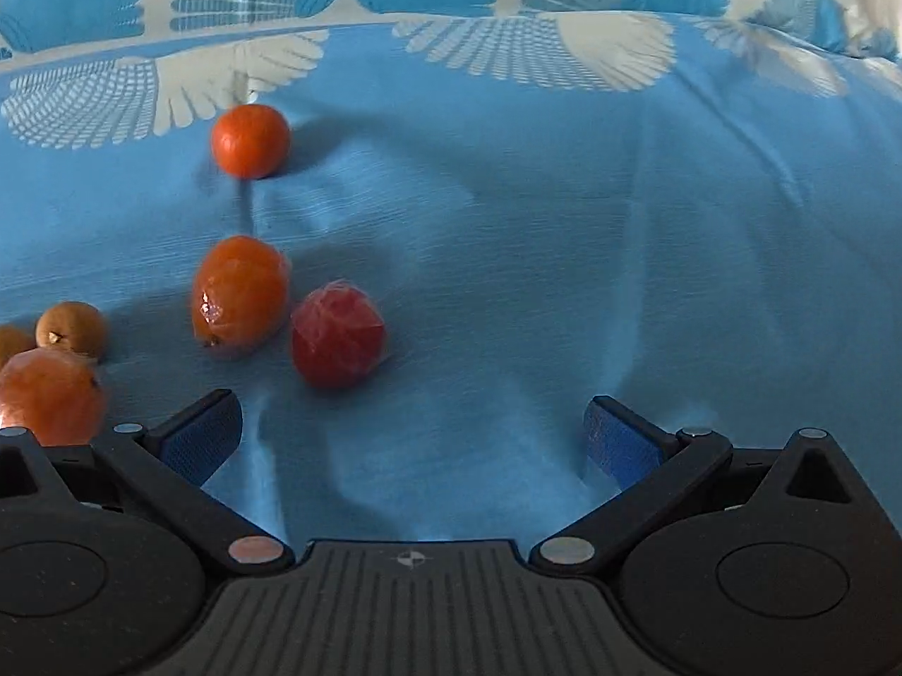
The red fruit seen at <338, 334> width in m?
0.031
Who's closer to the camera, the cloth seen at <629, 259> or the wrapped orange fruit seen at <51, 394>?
wrapped orange fruit
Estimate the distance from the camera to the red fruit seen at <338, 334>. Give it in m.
0.152
